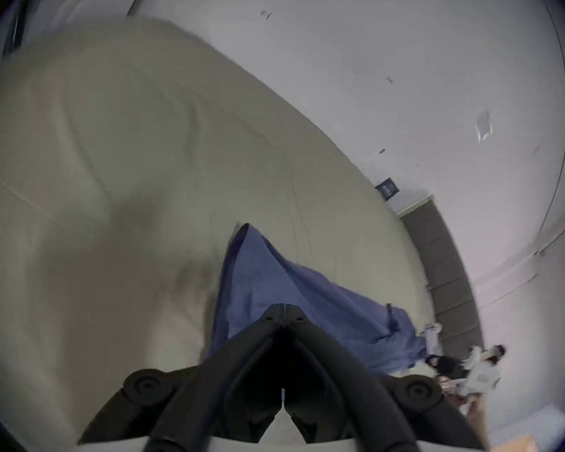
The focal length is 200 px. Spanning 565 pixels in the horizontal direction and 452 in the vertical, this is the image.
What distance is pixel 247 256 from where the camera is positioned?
0.754ft

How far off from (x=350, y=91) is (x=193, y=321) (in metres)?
1.06

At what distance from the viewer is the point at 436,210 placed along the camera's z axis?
3.719 ft

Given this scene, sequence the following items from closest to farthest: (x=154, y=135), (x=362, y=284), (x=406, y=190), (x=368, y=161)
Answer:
(x=154, y=135) → (x=362, y=284) → (x=368, y=161) → (x=406, y=190)

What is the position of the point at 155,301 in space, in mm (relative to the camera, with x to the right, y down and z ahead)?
(-113, 67, 145)

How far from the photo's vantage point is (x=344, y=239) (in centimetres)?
45.9

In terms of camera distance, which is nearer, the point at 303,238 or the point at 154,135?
the point at 154,135

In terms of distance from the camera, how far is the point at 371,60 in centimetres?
64.6

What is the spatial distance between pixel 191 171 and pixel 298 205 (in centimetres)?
21.1

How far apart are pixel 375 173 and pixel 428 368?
1.16m

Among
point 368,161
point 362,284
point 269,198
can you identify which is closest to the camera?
point 269,198

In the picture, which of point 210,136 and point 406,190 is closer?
point 210,136

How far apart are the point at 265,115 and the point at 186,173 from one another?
371 millimetres

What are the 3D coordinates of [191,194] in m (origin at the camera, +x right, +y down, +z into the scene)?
(-0.110, -0.038, 0.221)

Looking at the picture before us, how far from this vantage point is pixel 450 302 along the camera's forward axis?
0.80 meters

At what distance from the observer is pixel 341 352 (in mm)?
63

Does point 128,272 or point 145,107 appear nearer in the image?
point 128,272

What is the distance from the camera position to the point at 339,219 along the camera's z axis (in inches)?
19.41

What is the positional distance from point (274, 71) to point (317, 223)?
0.78 m

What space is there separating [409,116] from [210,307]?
123.1cm

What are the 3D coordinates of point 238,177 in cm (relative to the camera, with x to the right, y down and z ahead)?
(-6.8, -7.4, 29.3)

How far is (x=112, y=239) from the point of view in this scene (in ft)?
0.45

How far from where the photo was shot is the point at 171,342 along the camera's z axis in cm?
13.7
